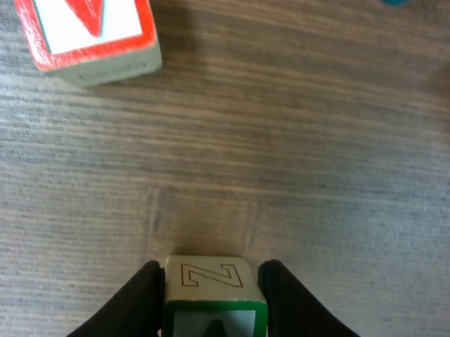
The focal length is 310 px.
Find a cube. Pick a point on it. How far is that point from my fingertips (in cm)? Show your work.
Where the fingertips would meet: pixel (212, 276), depth ≈ 9.5 cm
Cube: pixel (216, 303), depth ≈ 8.2 cm
Ahead = object depth - fingertip depth = 8.2 - 9.5 = -1.3 cm
Right of the fingertips ≈ 0.1 cm
Down from the fingertips ≈ 0.3 cm
Distance = √(ahead² + right² + down²) = √((-1.3)² + 0.1² + 0.3²) = 1.3 cm
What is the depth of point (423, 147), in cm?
12.0
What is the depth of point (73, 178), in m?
0.10
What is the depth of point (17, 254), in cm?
10.6
